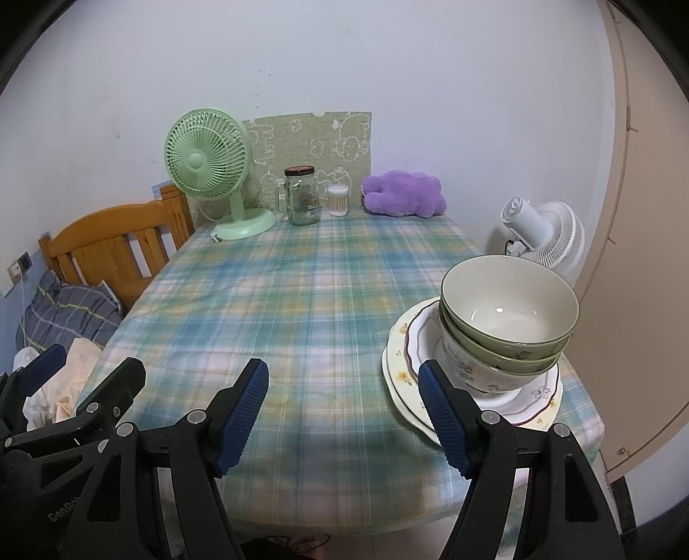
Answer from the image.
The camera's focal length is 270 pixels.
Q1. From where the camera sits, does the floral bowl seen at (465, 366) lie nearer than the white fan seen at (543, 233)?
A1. Yep.

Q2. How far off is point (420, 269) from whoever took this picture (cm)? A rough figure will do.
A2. 46 centimeters.

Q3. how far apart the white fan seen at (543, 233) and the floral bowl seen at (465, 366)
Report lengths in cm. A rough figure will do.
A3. 67 centimeters.

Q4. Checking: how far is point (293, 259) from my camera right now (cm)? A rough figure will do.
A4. 49 centimeters.

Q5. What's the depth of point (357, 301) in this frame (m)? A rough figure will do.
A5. 0.39 meters.

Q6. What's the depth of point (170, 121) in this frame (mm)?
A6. 524 millimeters.

